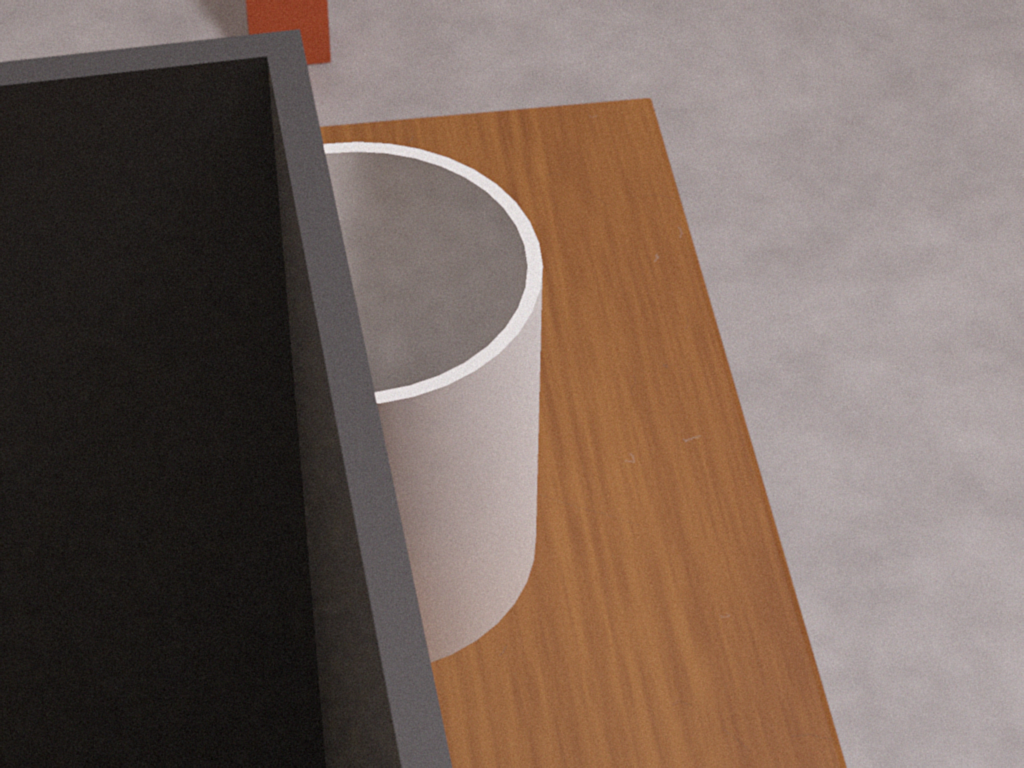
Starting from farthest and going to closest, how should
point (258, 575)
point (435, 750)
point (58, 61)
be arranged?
point (258, 575) > point (58, 61) > point (435, 750)

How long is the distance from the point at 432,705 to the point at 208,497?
150mm

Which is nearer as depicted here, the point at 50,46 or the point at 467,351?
the point at 467,351

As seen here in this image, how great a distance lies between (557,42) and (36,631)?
1.473 meters

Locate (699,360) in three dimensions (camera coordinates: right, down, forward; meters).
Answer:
(0.048, -0.006, 0.608)

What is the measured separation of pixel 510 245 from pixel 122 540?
0.141 metres

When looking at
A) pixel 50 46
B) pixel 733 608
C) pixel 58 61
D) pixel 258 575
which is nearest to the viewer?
pixel 58 61

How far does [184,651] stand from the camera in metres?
0.434

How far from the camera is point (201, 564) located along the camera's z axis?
418 millimetres

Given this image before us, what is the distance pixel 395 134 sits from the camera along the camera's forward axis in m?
0.669

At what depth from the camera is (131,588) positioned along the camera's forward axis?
419mm

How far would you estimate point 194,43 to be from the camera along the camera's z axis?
1.125 feet

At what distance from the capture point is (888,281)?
167.4 cm

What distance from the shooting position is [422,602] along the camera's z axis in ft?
1.721

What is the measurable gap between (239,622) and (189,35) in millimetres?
1477

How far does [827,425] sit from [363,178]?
1.075 meters

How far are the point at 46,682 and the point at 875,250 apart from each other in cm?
131.7

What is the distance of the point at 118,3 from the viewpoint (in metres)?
1.887

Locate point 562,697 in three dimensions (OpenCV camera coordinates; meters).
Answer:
(0.011, 0.070, 0.535)

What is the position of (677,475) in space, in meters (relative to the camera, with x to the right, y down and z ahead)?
(0.040, 0.022, 0.581)

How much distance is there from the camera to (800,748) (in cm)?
52.6

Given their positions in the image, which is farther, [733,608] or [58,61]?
[733,608]

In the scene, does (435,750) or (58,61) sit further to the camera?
(58,61)
